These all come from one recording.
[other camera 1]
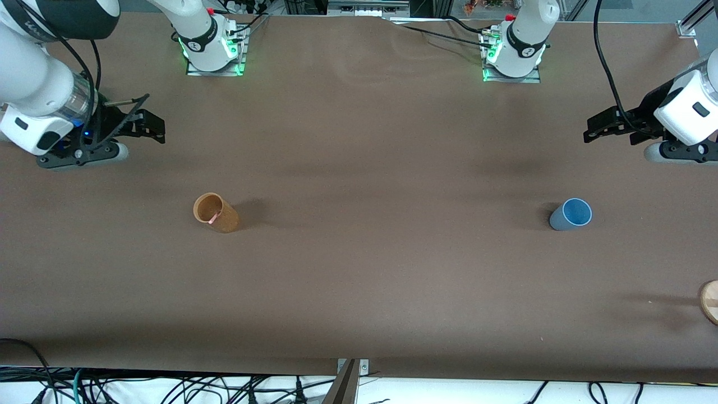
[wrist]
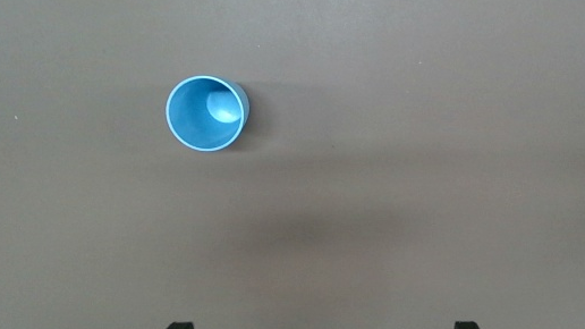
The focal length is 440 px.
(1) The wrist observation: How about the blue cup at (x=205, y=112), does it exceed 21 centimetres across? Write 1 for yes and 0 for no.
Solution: 0
